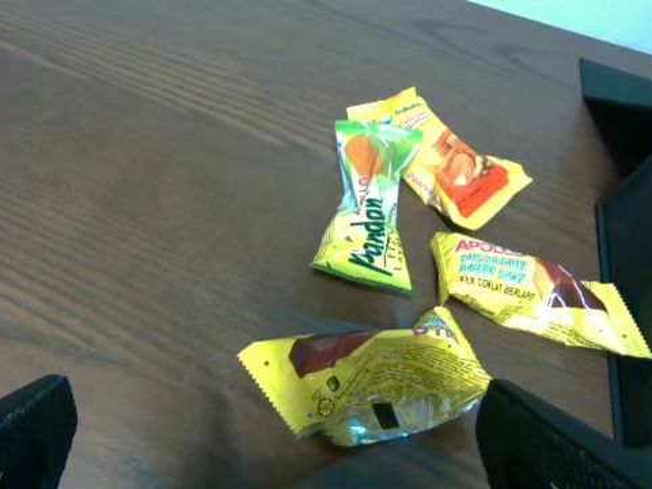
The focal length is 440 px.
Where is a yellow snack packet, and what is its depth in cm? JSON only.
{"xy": [368, 386], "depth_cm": 18.1}
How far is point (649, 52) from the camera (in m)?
0.502
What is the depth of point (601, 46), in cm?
48.5
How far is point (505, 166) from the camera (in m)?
0.275
